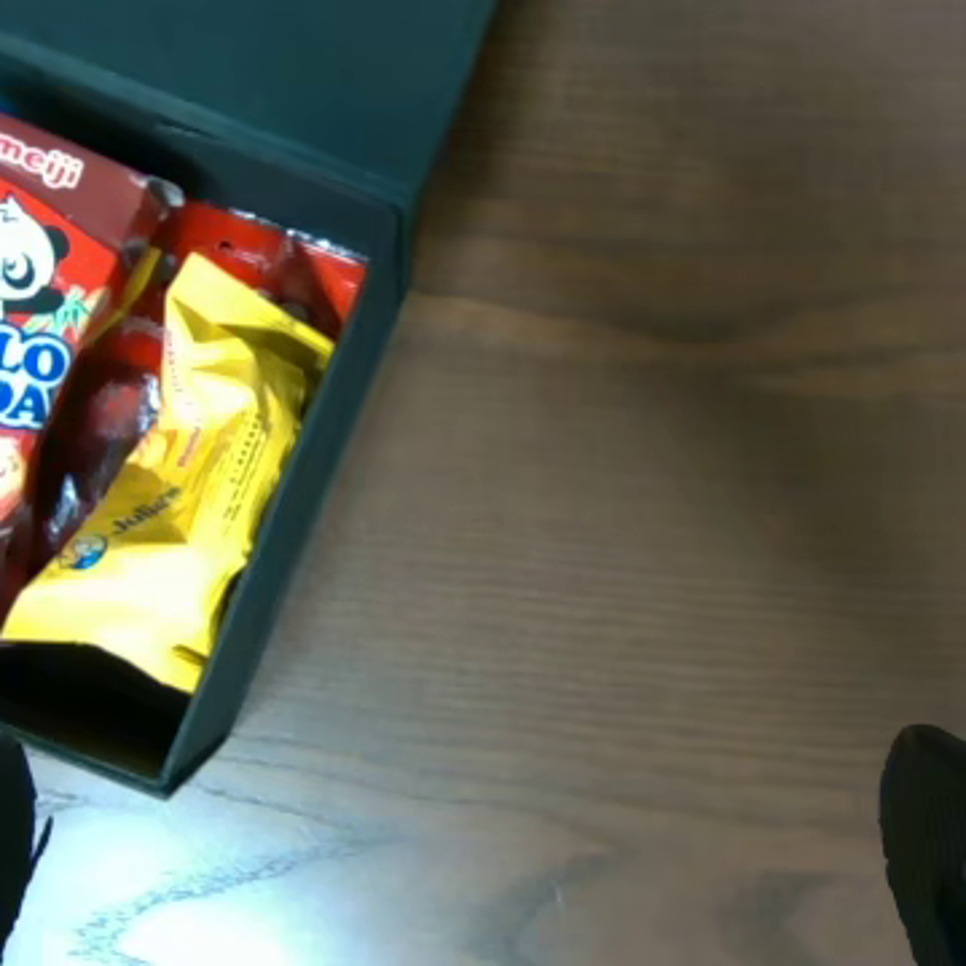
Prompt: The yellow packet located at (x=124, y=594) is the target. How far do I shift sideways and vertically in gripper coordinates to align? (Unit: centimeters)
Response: left: 8.9 cm; down: 5.8 cm

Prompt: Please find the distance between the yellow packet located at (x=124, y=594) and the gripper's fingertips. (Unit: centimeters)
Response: 17.0 cm

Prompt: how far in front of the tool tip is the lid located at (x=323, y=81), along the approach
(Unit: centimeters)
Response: 21.3 cm

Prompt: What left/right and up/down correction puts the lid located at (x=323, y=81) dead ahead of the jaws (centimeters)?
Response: left: 3.7 cm; up: 7.2 cm

